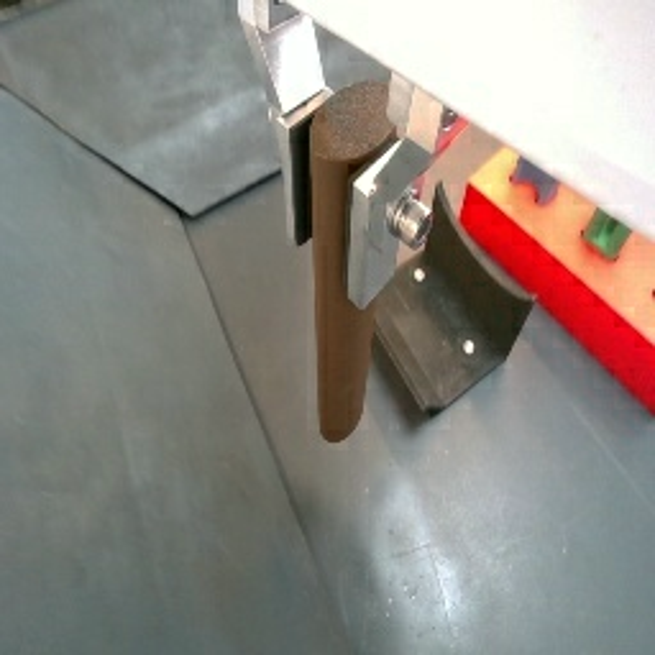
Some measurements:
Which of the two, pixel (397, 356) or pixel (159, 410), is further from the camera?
Pixel (397, 356)
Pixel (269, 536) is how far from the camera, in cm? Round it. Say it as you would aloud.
Twenty-nine centimetres
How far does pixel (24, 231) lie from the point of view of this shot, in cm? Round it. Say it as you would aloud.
Thirty-two centimetres
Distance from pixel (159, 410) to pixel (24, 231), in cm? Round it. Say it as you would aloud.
Sixteen centimetres
